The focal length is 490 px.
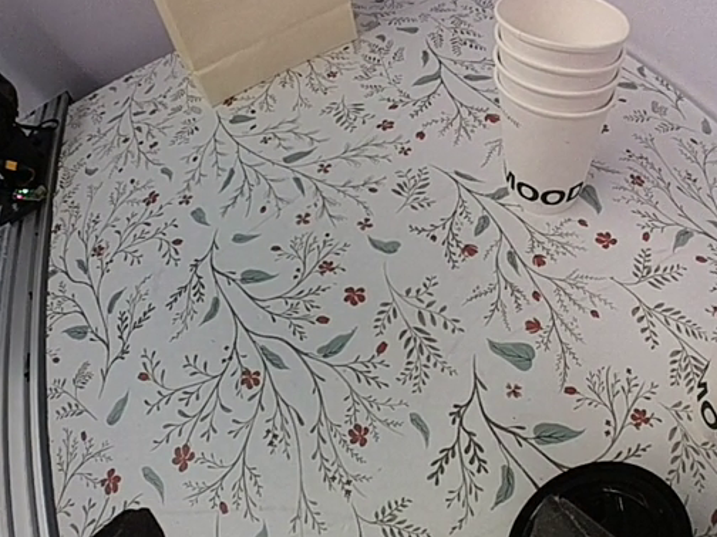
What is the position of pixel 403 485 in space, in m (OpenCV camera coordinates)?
(0.028, 0.129, 0.269)

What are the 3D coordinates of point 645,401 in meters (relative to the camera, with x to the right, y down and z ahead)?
(0.186, 0.084, 0.269)

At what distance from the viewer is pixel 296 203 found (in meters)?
0.420

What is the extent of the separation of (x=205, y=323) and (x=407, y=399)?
0.551 ft

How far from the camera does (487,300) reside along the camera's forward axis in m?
0.333

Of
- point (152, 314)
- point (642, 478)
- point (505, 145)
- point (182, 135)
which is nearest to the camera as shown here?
point (642, 478)

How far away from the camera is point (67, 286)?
0.416m

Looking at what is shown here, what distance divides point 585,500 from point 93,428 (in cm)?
33.9

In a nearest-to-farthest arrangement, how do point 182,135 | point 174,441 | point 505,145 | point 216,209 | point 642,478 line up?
1. point 642,478
2. point 174,441
3. point 505,145
4. point 216,209
5. point 182,135

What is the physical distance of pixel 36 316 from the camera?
0.402 meters

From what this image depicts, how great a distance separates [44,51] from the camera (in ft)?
2.066

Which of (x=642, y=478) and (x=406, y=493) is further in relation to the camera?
(x=406, y=493)

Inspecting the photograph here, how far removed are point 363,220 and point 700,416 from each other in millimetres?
295

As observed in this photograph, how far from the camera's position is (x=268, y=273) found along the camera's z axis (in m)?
0.380

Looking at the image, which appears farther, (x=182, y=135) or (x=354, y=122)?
(x=182, y=135)

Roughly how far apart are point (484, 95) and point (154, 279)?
369mm

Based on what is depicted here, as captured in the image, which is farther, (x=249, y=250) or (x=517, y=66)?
(x=249, y=250)

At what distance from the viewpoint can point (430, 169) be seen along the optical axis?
41.7 centimetres

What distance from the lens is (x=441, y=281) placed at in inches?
13.72

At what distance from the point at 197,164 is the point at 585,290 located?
0.390 metres

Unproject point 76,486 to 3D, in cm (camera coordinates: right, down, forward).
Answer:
(-21.1, 16.2, 29.4)

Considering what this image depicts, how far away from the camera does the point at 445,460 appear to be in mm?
273

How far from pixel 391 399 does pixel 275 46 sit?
438mm
